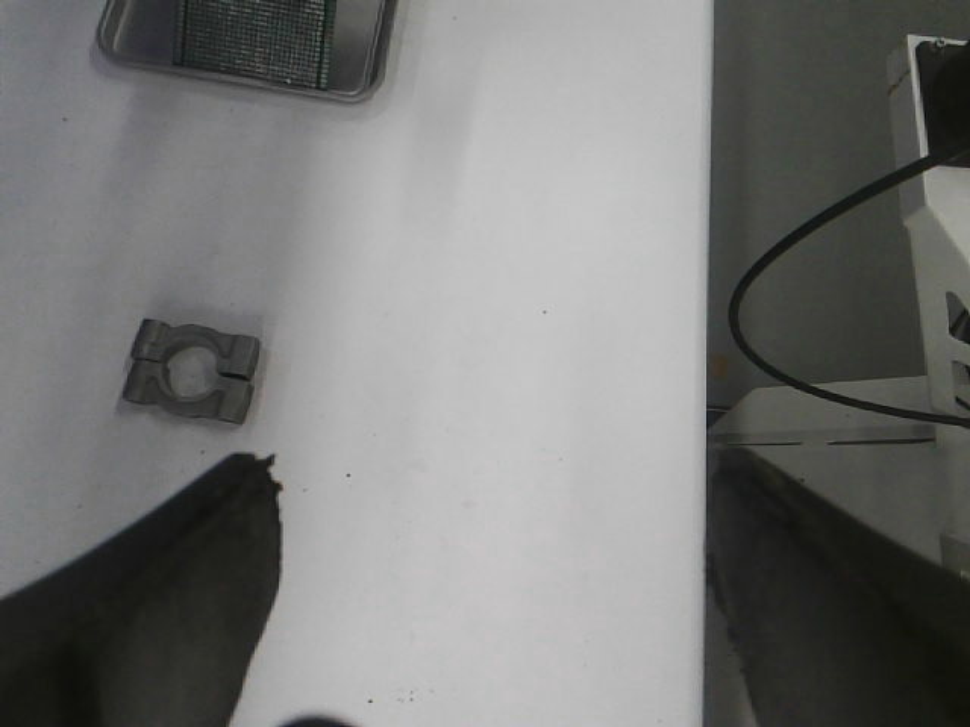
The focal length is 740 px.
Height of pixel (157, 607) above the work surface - 10 inches
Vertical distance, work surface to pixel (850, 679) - 10 inches
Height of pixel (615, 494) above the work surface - 0 inches
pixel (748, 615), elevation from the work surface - 9 inches
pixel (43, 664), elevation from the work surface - 11 inches
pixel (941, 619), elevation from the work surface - 11 inches
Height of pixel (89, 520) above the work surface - 0 inches
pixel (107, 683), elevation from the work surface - 10 inches
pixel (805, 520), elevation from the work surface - 10 inches
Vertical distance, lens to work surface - 13 inches
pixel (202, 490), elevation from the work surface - 9 inches
